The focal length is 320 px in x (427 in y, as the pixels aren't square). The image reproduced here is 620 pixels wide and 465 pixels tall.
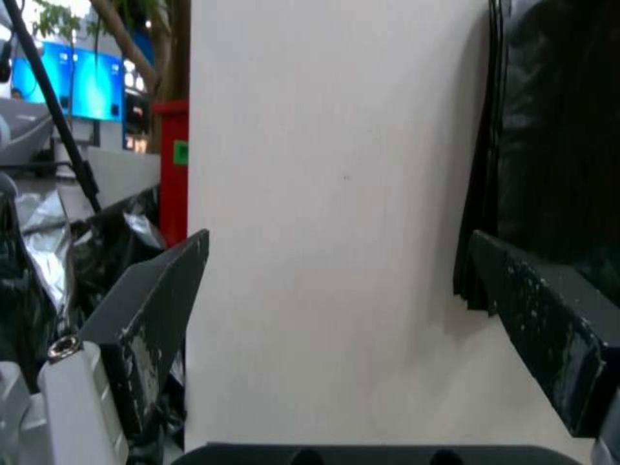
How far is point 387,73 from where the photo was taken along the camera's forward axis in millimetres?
456

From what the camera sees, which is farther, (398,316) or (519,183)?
(398,316)

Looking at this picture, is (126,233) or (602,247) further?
(126,233)

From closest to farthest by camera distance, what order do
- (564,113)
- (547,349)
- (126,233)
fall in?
(547,349) < (564,113) < (126,233)

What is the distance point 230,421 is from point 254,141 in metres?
0.381

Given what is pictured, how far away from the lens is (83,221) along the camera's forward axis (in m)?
0.739

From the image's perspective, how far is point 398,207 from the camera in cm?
47.1

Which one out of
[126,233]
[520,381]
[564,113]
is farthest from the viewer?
[126,233]

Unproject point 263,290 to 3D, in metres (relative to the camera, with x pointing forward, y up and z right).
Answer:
(0.538, -0.072, -0.082)

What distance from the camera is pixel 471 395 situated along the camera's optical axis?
18.64 inches

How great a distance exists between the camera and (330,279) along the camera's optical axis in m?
0.507

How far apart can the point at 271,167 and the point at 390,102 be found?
197 mm

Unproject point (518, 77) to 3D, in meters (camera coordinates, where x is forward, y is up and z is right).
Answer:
(0.358, 0.134, 0.234)

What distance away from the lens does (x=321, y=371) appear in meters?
0.526

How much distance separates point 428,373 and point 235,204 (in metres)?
0.369

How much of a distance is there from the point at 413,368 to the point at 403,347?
0.029 metres

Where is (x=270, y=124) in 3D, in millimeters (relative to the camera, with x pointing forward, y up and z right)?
(507, 132, -67)

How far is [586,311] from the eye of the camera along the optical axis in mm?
76

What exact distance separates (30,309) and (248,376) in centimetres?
32.7

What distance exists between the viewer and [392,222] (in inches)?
18.70

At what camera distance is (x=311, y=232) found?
0.507 m

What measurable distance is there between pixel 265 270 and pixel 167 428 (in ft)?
0.911

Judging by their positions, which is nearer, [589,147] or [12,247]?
[589,147]
